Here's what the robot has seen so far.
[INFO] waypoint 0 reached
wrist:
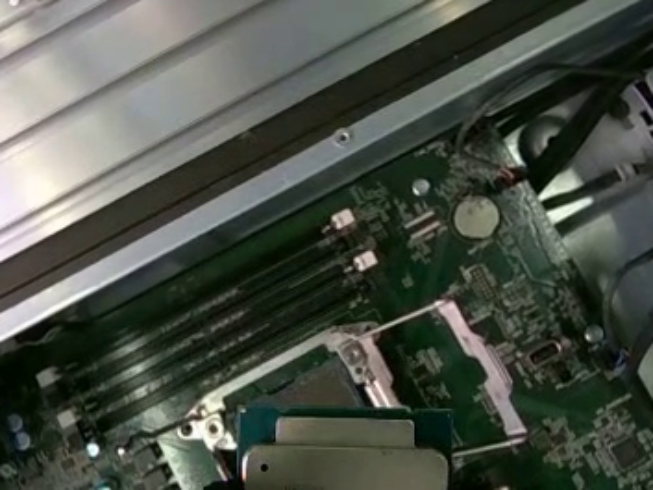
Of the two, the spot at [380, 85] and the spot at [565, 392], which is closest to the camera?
Of the spot at [380, 85] and the spot at [565, 392], the camera is closer to the spot at [380, 85].

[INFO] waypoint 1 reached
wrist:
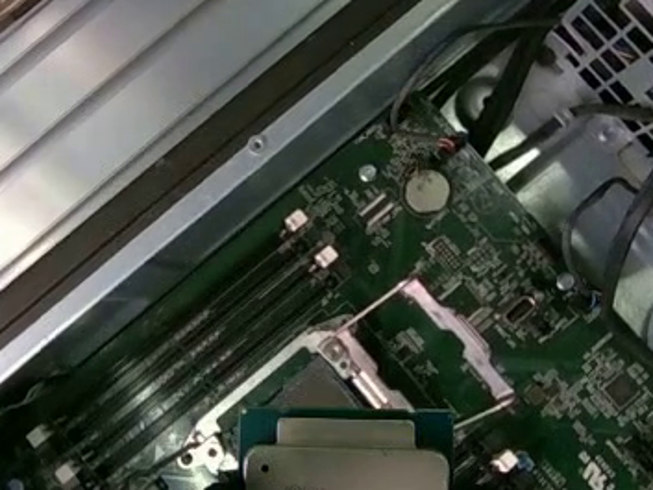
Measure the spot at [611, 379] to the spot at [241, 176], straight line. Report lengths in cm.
Going straight from the spot at [611, 379] to the spot at [241, 176] covers 22.3 centimeters.

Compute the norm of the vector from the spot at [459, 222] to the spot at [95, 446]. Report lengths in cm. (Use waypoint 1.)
The straight-line distance between the spot at [459, 222] and the spot at [95, 446] is 19.4 centimeters.

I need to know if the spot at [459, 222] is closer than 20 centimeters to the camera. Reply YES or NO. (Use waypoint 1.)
NO

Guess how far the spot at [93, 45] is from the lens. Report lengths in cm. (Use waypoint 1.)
The spot at [93, 45] lies at roughly 36.3 centimeters from the camera.

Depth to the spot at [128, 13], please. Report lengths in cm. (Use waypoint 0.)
The estimated depth of the spot at [128, 13] from the camera is 36.5 centimeters.

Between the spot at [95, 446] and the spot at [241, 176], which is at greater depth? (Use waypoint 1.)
Of the spot at [95, 446] and the spot at [241, 176], the more remote from the camera is the spot at [95, 446].

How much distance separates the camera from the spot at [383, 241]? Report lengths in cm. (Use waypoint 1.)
The photo places the spot at [383, 241] at a depth of 33.8 centimeters.

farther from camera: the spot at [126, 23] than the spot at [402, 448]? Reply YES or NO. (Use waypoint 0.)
YES

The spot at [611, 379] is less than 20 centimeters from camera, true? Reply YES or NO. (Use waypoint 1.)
NO

